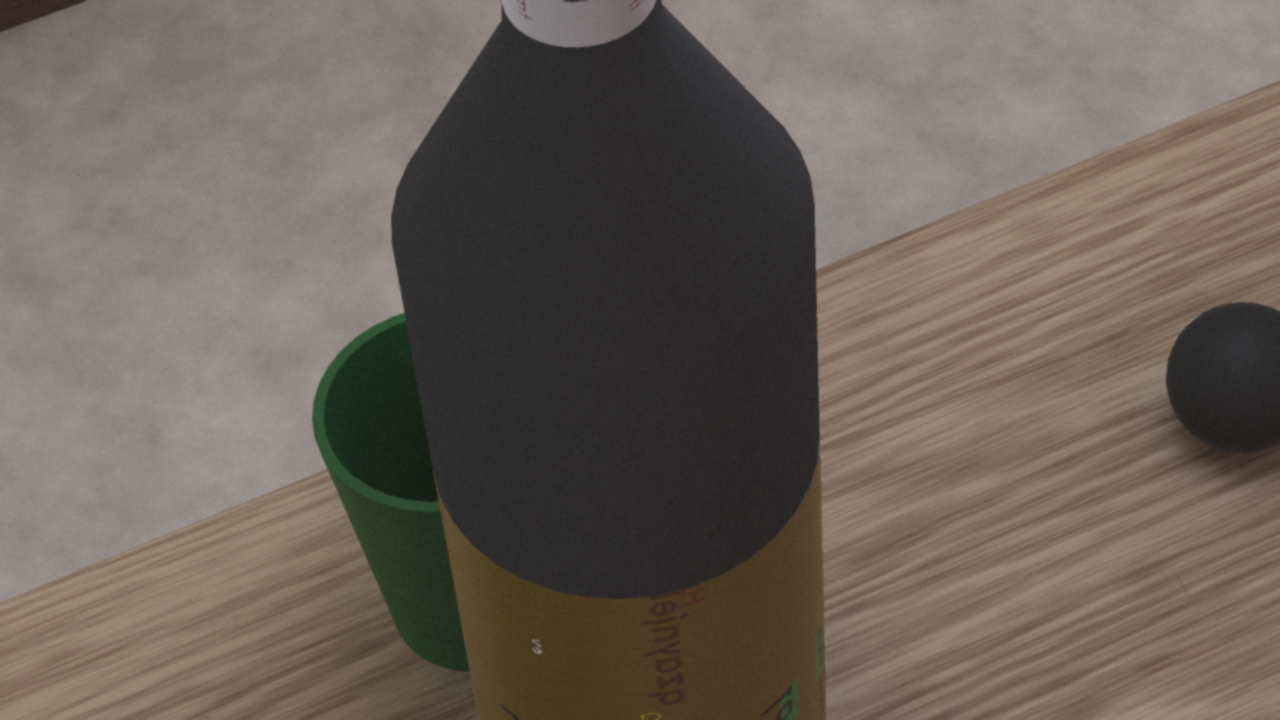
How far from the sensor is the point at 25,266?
2.194 m

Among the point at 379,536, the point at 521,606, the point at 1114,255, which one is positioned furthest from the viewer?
the point at 1114,255

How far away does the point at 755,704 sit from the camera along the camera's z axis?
71.7cm

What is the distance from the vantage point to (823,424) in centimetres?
89.1

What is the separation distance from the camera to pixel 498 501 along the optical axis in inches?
25.74

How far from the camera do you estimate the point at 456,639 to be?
0.828 meters

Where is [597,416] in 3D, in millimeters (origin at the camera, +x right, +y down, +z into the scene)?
(-9, 11, 618)

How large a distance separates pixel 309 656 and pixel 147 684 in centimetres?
4.5

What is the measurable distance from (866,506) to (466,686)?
0.125 meters

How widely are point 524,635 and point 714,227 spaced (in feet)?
0.429

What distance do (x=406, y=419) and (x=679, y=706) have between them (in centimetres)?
16.0

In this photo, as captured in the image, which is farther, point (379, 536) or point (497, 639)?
point (379, 536)

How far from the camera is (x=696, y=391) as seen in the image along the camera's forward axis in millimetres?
618

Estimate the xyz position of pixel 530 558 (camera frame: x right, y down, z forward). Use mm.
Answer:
(-24, 43, 664)

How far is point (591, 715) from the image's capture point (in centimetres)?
70.6

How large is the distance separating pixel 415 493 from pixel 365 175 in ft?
4.586

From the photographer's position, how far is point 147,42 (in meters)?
2.331

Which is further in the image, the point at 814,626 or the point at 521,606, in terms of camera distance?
the point at 814,626

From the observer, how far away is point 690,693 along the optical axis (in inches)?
27.56

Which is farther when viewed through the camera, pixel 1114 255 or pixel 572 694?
pixel 1114 255

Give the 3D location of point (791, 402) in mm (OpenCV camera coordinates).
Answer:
(32, 9, 649)

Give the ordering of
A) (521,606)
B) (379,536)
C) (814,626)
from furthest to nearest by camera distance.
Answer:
(379,536) > (814,626) > (521,606)

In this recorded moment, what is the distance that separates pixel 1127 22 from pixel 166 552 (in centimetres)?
152.4
